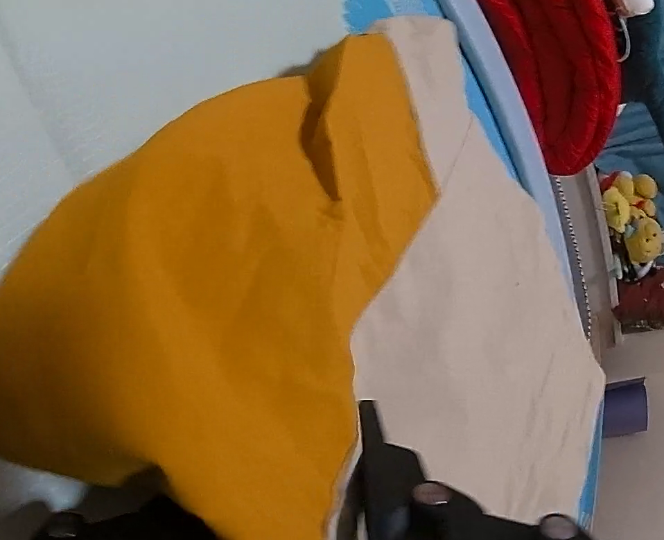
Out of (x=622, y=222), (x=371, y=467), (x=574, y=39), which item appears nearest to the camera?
(x=371, y=467)

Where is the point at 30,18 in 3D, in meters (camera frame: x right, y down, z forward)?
(-0.080, -0.071, 0.079)

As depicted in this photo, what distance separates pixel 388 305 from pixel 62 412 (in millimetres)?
127

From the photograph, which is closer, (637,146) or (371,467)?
(371,467)

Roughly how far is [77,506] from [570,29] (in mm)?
774

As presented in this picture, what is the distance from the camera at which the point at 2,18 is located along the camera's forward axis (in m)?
0.07

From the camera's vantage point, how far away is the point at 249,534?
2.57 inches

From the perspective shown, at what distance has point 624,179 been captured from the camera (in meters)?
1.23

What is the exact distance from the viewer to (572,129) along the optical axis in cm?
64.7

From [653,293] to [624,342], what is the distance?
24.3 centimetres

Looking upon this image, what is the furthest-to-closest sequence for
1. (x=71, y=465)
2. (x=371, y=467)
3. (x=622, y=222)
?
(x=622, y=222), (x=371, y=467), (x=71, y=465)

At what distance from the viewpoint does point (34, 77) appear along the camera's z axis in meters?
0.08

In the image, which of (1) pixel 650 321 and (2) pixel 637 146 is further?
(2) pixel 637 146

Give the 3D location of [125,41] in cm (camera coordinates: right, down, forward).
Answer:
(-6.1, -7.0, 10.5)

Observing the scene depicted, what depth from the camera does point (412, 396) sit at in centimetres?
16.9

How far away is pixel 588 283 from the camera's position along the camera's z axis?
132.6 centimetres

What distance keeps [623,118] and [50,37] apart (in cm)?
203.8

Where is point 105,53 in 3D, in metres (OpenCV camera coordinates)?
(-0.063, -0.064, 0.099)

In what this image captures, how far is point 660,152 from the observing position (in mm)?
1491

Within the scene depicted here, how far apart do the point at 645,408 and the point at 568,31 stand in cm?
134.4

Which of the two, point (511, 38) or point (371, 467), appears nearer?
point (371, 467)

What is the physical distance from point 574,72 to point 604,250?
2.843 ft

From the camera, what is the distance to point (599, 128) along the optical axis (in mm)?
627
